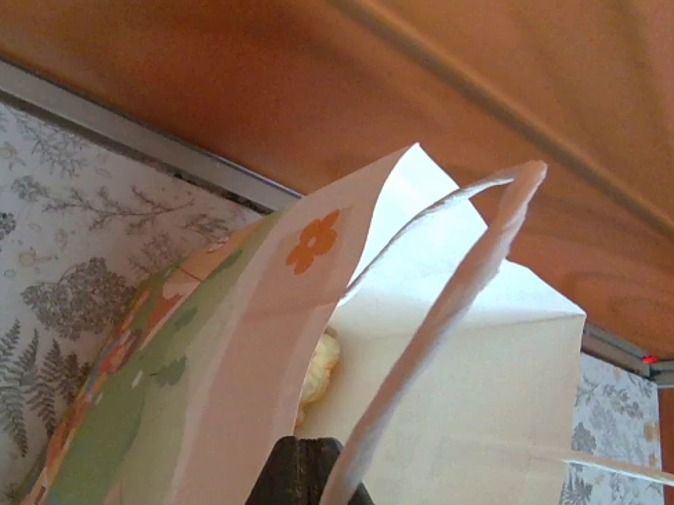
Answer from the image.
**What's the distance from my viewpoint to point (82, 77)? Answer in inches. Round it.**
The camera is 15 in from point (82, 77).

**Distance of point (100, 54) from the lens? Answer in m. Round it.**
That's 0.36 m.

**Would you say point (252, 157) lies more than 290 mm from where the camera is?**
yep

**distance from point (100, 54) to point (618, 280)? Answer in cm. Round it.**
Close to 58 cm.

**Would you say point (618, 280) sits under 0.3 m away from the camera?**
nope

